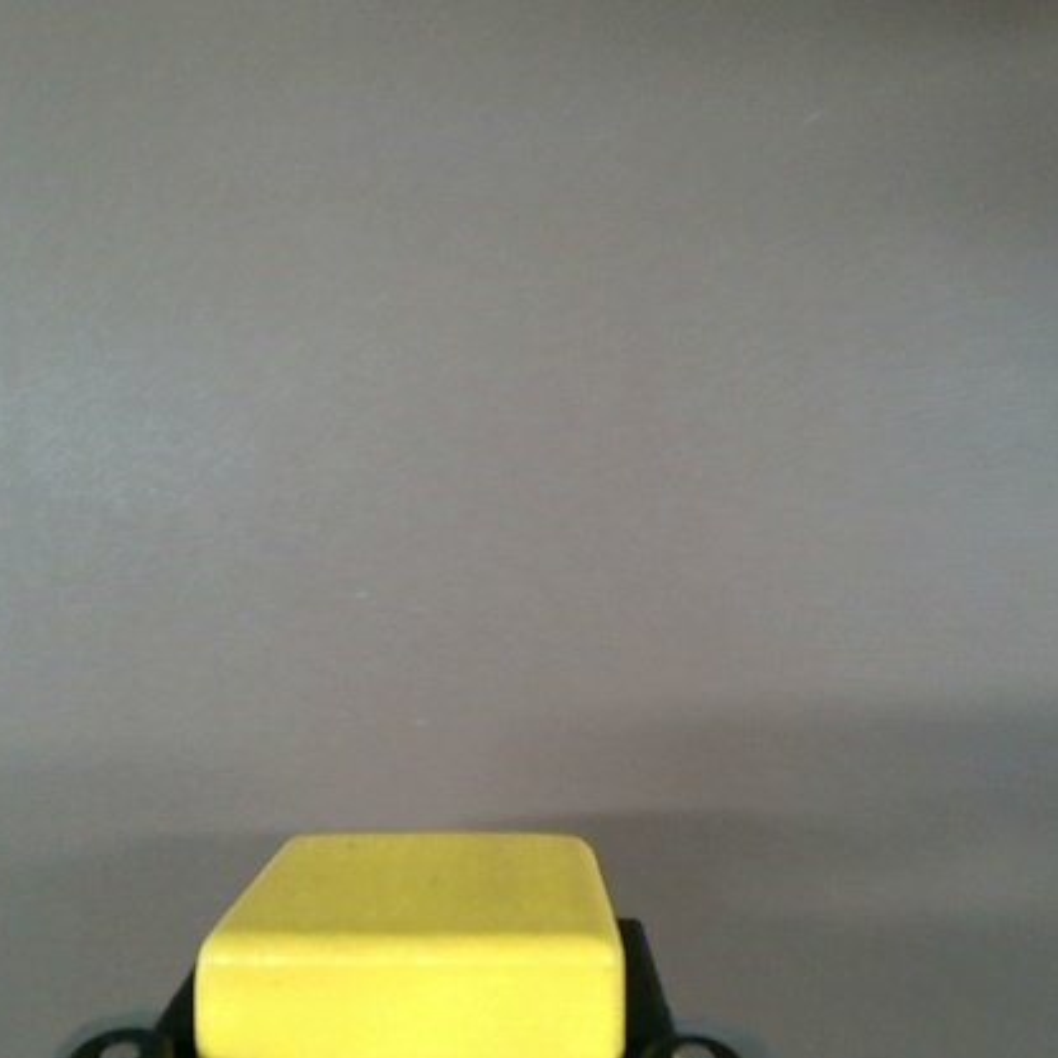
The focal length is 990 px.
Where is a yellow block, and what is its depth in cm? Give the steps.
Position in the image: (410, 993)
Edges: (197, 1027), (621, 1027)
Span in the image = 621 - 197 = 424 px
True span ≈ 4.9 cm
Depth = focal length * true span / span in the image = 990 * 4.9 / 424 = 11.4 cm
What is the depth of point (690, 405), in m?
0.219
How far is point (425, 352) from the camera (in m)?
0.220
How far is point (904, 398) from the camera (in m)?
0.218
